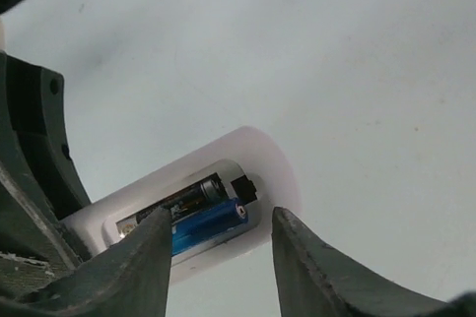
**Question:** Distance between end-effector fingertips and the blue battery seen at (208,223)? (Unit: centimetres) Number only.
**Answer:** 1.0

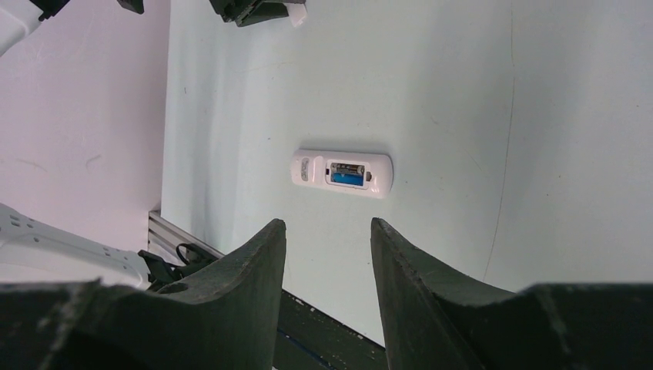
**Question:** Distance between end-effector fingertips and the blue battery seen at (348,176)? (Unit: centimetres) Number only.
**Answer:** 20.7

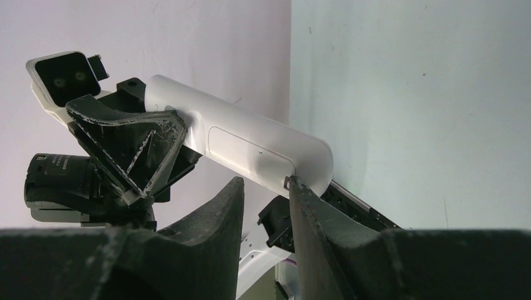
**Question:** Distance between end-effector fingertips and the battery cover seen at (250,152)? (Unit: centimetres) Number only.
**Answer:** 2.1

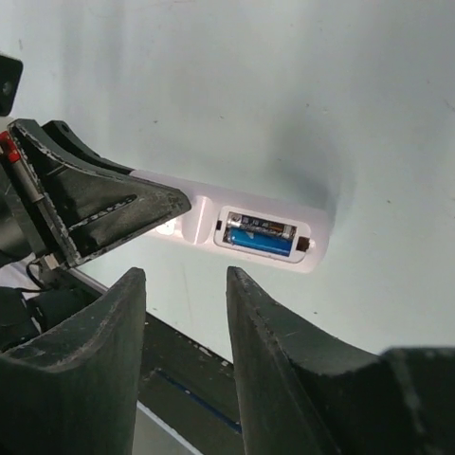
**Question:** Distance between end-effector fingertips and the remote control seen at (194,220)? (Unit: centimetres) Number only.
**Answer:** 12.3

